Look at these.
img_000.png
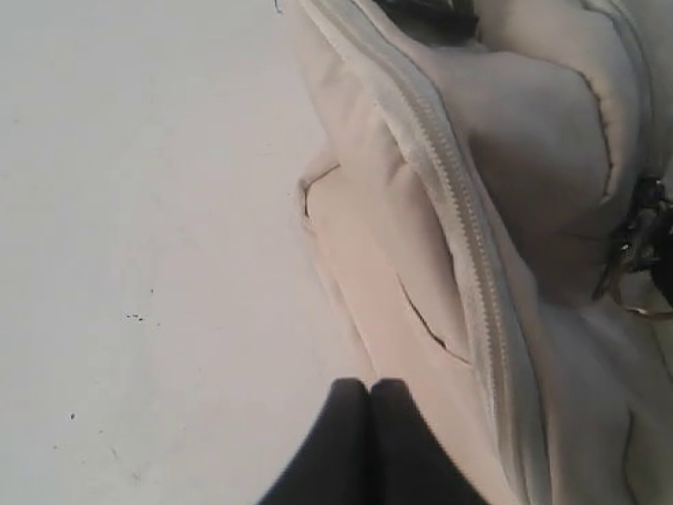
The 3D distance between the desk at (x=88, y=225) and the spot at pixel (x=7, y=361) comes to 8 centimetres.
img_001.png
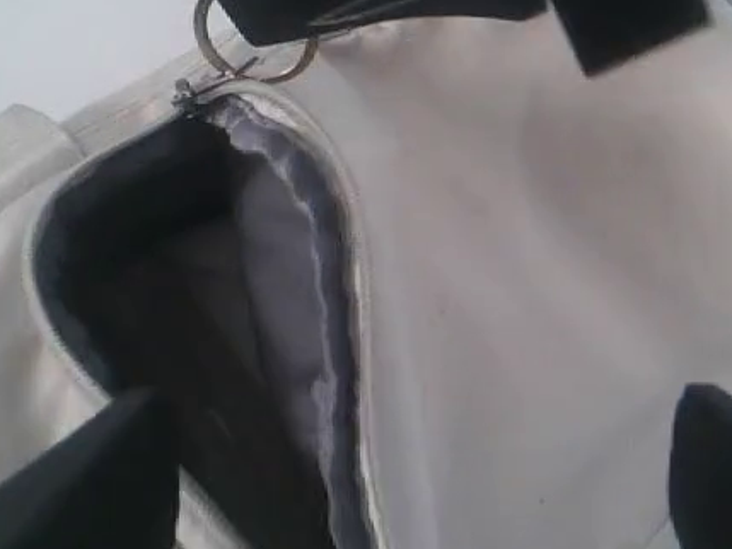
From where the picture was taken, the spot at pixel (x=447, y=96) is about 34 centimetres away.
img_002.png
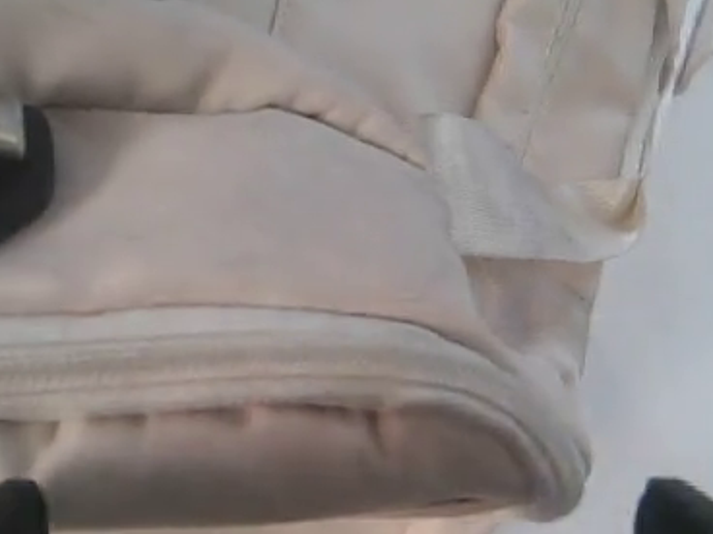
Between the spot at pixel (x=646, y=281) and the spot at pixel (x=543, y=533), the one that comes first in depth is the spot at pixel (x=543, y=533).
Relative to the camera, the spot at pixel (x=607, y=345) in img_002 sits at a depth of 39 centimetres.
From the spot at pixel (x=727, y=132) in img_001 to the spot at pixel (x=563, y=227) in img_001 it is 8 centimetres.
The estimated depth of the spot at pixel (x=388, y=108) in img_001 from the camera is 33 centimetres.
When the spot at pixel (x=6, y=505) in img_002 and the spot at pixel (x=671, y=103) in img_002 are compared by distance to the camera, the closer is the spot at pixel (x=6, y=505) in img_002.
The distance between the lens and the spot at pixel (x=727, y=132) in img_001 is 34 centimetres.
